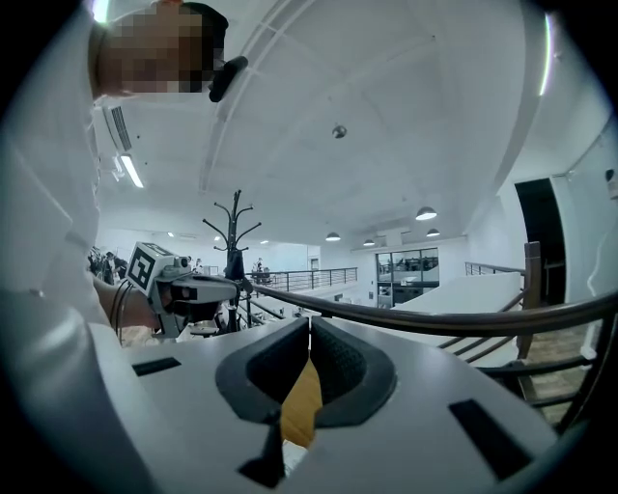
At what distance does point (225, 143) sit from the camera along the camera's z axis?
2.31 metres

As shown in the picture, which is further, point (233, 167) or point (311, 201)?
point (311, 201)

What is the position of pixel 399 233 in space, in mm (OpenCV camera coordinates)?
(3852, -646, 5623)

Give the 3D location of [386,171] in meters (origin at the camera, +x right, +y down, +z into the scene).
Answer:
(1.996, -1.979, 3.231)

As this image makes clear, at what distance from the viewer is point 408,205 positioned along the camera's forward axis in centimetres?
466.9

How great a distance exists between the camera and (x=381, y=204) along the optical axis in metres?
4.82

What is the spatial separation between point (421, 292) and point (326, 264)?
14.764 ft

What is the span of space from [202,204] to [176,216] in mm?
901

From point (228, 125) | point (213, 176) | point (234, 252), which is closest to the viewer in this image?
point (234, 252)

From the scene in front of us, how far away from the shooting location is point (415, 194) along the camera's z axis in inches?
157.21

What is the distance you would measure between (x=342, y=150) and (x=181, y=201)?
180.26 inches

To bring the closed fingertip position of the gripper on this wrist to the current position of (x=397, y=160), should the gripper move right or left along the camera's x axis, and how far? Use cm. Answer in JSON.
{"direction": "right", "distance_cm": 208.0}

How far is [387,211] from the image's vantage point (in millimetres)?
5326

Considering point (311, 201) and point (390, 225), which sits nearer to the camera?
point (311, 201)

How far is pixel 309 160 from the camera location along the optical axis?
3.08m

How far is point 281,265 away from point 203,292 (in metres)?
5.49

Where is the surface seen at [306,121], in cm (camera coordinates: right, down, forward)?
(-4.2, -223.5, 208.0)

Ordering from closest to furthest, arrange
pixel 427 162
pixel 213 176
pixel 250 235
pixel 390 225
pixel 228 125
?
1. pixel 228 125
2. pixel 427 162
3. pixel 213 176
4. pixel 250 235
5. pixel 390 225

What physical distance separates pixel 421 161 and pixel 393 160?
73.0 cm

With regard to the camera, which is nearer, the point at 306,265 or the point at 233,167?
the point at 233,167

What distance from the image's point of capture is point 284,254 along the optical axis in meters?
5.60

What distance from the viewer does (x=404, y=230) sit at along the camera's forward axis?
5544 millimetres

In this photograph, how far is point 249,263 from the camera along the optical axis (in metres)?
5.08

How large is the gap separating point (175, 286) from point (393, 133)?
3.53m

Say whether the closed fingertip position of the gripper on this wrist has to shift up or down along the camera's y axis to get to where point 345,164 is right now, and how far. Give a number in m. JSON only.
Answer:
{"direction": "up", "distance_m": 2.068}

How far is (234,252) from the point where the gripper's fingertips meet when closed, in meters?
0.86

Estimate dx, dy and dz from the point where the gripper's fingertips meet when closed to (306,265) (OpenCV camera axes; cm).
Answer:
(-9.2, 67.9, 585.0)
